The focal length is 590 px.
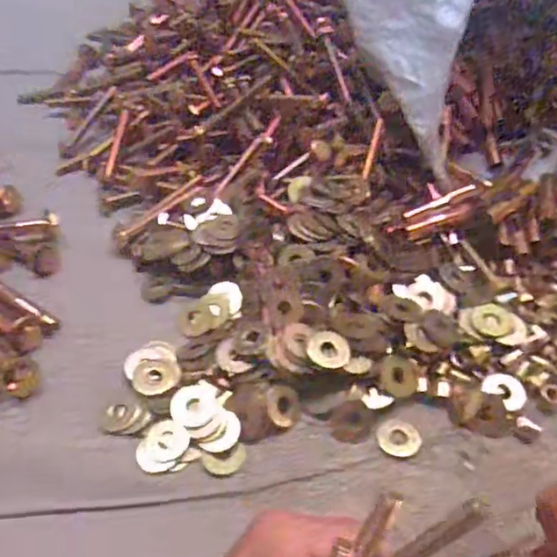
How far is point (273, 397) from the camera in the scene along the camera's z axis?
0.943 feet

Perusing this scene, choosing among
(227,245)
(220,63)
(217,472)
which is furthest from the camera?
(220,63)

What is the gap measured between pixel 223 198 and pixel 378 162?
99 mm

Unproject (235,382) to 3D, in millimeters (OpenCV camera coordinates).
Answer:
(-22, 52, 296)

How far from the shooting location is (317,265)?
1.044 feet

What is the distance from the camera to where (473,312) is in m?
0.313

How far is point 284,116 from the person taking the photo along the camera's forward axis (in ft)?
1.282

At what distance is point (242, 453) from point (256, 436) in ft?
0.035

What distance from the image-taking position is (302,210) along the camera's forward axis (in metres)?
0.330

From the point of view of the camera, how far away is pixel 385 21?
364 millimetres

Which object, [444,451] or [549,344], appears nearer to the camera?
[444,451]

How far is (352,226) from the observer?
0.331m

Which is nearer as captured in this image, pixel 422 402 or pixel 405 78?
pixel 422 402

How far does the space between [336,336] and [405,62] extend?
0.573 feet

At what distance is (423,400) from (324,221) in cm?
10.9

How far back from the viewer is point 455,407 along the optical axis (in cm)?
29.4

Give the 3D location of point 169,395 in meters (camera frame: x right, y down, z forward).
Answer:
(-0.054, 0.058, 0.293)

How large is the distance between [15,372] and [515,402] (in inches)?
9.87

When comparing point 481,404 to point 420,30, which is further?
point 420,30

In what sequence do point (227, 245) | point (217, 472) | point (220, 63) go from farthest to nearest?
1. point (220, 63)
2. point (227, 245)
3. point (217, 472)

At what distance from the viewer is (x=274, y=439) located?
285 mm

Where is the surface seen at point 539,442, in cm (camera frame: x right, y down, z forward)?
(12.7, 7.9, 28.7)

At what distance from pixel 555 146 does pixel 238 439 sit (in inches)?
10.46
